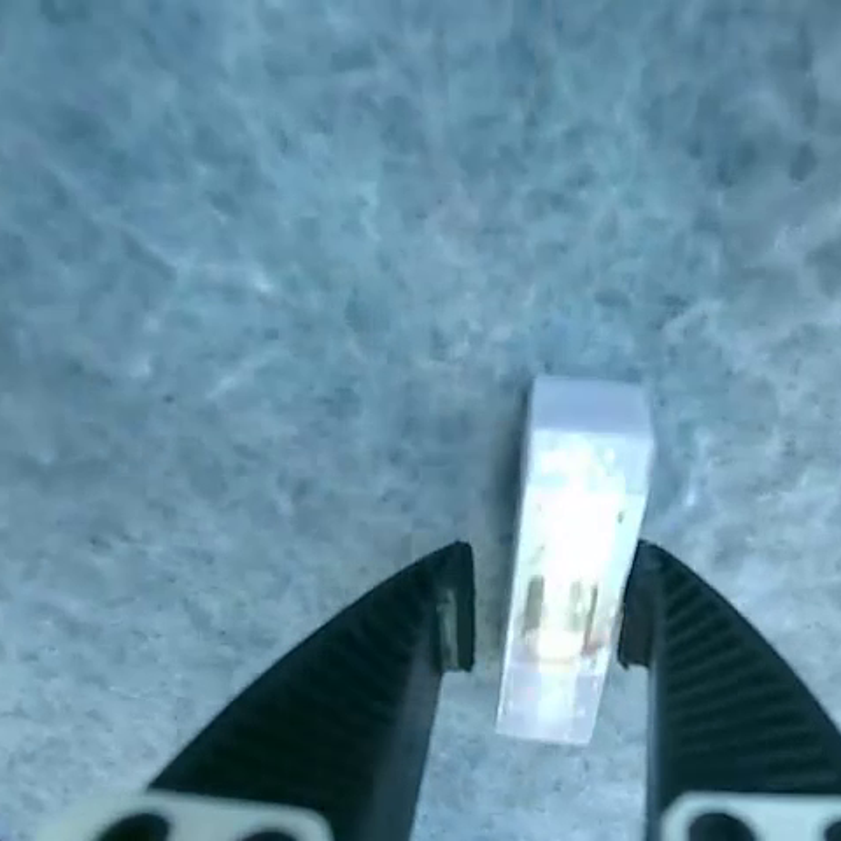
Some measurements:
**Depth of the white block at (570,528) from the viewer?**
11 cm or so.

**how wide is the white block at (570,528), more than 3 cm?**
No

